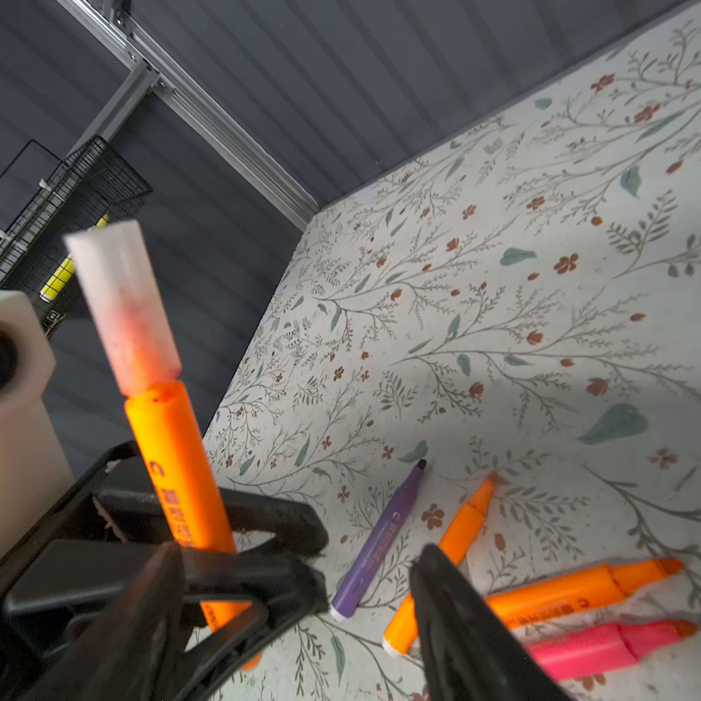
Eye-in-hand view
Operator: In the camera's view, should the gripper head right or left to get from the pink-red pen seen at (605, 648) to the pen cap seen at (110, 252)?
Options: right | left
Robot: left
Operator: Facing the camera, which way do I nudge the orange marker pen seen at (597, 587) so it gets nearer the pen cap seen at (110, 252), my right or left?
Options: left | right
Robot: right
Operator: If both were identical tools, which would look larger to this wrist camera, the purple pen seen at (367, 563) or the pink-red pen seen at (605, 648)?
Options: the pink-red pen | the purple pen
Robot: the pink-red pen
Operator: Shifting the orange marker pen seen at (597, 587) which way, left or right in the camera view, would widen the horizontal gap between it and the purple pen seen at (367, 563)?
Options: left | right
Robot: right
